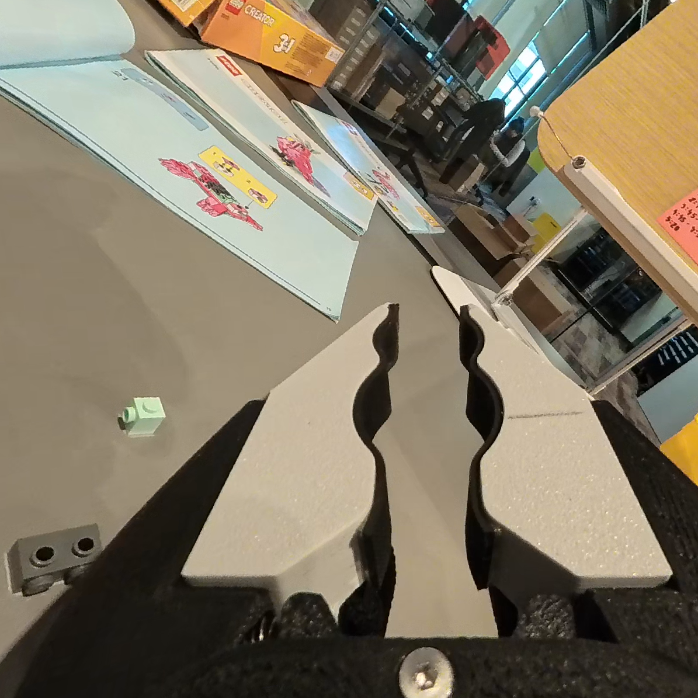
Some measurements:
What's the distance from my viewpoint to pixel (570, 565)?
6.0 centimetres
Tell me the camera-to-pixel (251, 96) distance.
45.5 centimetres
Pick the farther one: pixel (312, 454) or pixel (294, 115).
pixel (294, 115)
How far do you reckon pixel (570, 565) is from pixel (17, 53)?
31.5 centimetres
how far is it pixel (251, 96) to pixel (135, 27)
9.4 centimetres
